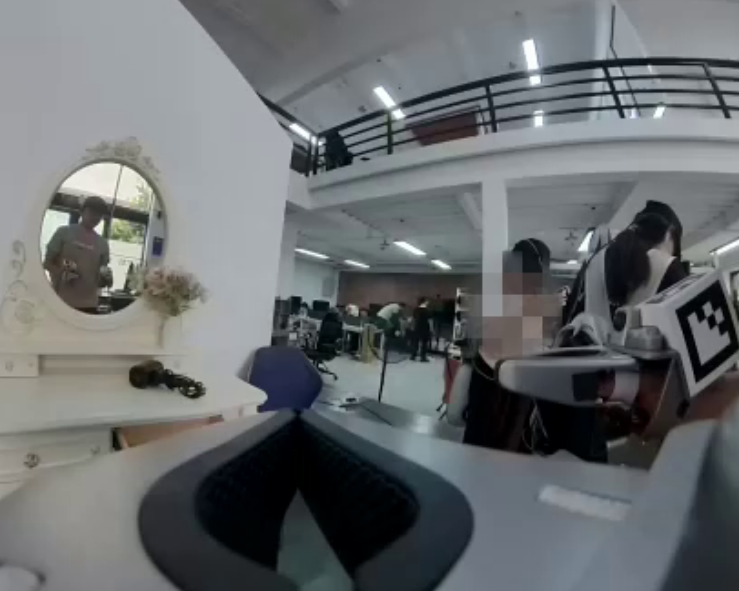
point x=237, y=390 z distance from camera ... 82 centimetres
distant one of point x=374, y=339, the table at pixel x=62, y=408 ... Point x=374, y=339
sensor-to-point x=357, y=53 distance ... 351 centimetres
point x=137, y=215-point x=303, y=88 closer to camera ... Point x=137, y=215
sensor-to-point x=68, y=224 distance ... 53 centimetres
